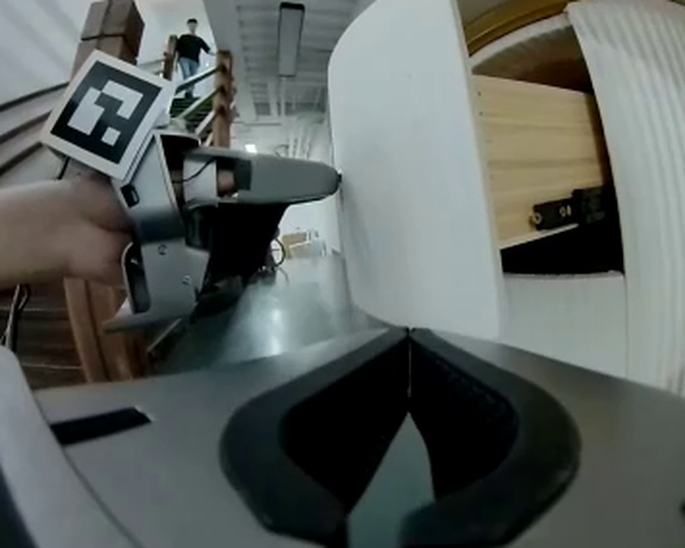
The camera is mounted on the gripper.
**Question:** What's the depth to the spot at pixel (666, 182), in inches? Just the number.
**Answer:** 4.8

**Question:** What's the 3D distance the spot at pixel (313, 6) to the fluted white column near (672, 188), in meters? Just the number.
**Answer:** 3.204

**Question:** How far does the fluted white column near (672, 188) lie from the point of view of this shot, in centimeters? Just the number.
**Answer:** 12.0

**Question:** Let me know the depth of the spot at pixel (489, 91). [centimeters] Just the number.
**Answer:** 13.8

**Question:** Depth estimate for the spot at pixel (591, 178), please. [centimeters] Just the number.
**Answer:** 15.2

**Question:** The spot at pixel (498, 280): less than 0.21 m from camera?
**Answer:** yes

